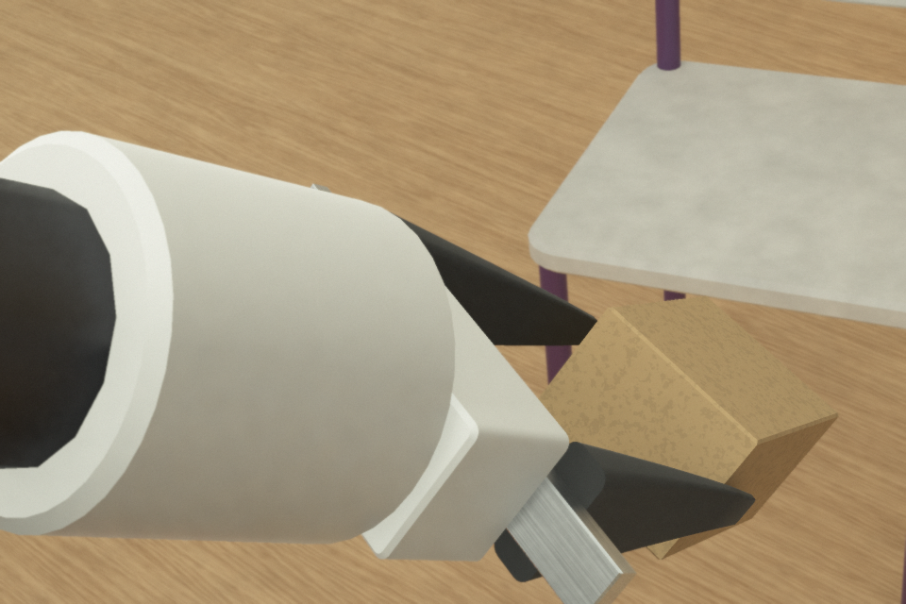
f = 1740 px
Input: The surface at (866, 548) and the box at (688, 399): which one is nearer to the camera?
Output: box at (688, 399)
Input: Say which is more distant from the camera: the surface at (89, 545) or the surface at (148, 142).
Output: surface at (148, 142)
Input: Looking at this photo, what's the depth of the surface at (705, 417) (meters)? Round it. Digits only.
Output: 0.4
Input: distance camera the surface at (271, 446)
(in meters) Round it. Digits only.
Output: 0.3
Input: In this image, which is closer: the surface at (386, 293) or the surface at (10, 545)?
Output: surface at (386, 293)
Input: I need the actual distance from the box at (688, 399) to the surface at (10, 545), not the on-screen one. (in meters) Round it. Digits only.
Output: 1.8
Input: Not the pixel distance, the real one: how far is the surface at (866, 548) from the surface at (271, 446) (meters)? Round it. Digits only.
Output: 1.8
